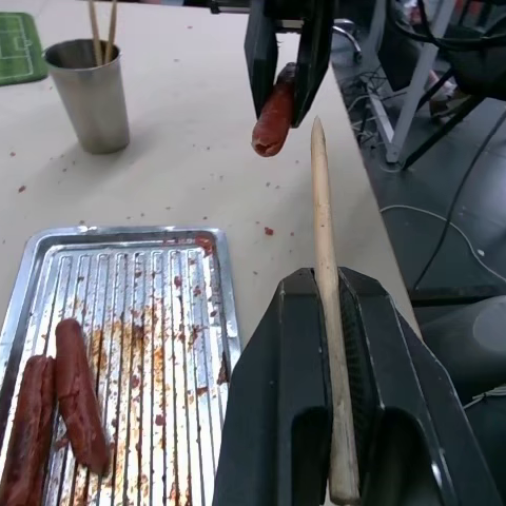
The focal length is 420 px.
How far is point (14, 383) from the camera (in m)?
0.230
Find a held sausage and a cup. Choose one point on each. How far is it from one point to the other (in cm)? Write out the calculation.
Held sausage: pixel (272, 111), depth ≈ 19.7 cm
Cup: pixel (89, 95), depth ≈ 34.8 cm
Offset across the image ≈ 17.5 cm
Depth offset = 34.8 - 19.7 = 15.1 cm
Total distance = sqrt(offset across the image^2 + depth offset^2) = sqrt(17.5^2 + 15.1^2) = 23.1 cm
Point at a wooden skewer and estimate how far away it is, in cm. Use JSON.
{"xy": [319, 264], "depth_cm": 9.5}
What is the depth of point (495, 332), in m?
0.453
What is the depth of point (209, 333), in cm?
26.2
